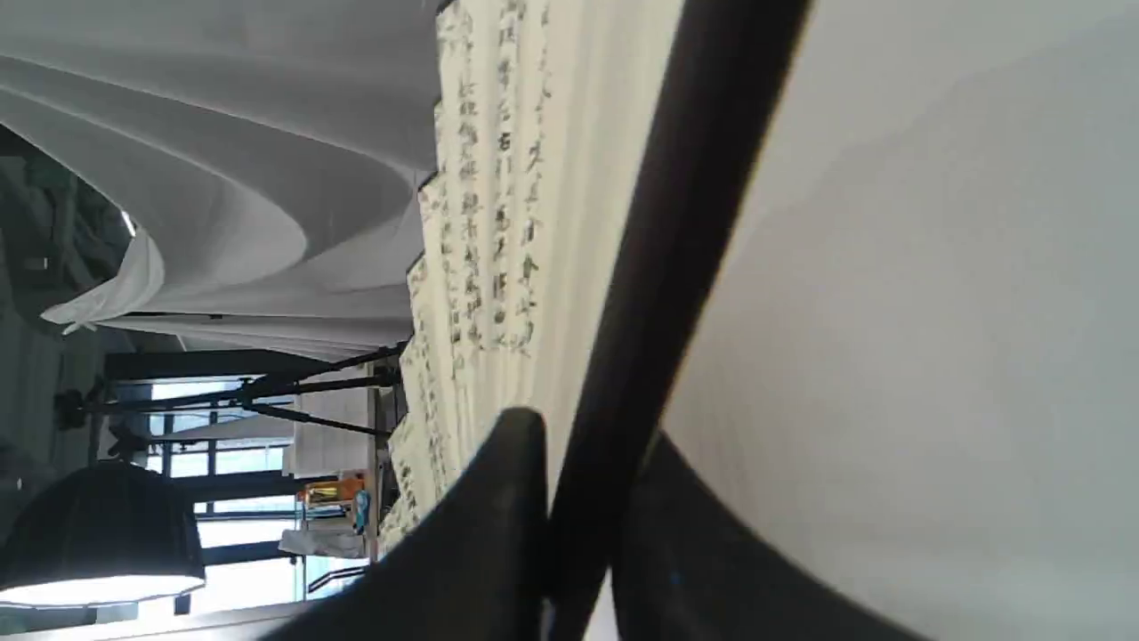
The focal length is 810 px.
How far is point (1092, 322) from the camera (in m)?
0.20
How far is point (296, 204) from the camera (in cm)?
212.0
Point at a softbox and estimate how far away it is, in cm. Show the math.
Position in the image: (99, 544)
Edge pixels: (84, 468), (106, 606)
Size in the image = sqrt((106 - 84)^2 + (606 - 468)^2) = 140 px
Actual size: about 57.1 cm
Depth = focal length * actual size / size in the image = 810 * 57.1 / 140 = 330.4 cm
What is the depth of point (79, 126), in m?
1.65
